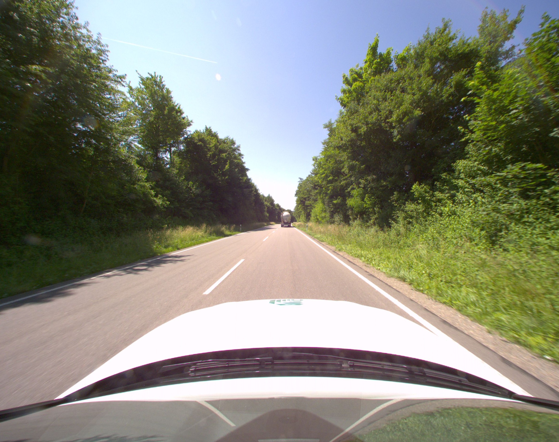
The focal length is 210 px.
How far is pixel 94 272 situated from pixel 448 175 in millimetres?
14568

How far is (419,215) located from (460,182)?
2329 mm

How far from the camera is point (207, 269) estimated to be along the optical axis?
6771 mm

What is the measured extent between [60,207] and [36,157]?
2781 millimetres

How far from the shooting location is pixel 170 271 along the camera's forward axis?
21.4 ft

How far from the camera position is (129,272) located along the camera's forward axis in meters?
6.56

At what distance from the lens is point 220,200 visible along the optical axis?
37117 millimetres

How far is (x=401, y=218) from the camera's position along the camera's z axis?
1233 cm

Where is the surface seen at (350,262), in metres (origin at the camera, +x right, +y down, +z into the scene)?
(2.44, 1.52, 7.60)

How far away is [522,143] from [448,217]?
10.9 ft

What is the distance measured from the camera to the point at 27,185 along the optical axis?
9.13 m

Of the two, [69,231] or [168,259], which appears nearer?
[168,259]

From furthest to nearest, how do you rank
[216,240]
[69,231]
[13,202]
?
1. [216,240]
2. [69,231]
3. [13,202]

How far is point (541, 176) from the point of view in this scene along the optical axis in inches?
259

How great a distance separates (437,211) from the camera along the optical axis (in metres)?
10.0

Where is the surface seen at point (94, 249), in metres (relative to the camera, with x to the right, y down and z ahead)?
(-9.60, 1.51, 10.63)

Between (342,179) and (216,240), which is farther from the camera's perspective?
(342,179)

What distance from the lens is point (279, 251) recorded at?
34.1 feet

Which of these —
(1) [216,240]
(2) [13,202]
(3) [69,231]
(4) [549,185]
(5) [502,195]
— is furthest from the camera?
(1) [216,240]

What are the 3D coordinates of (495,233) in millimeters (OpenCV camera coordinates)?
(6224, 395, 6150)

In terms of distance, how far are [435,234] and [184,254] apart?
11.0 metres

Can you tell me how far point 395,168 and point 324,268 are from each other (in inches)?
357

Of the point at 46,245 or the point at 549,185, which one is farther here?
the point at 46,245
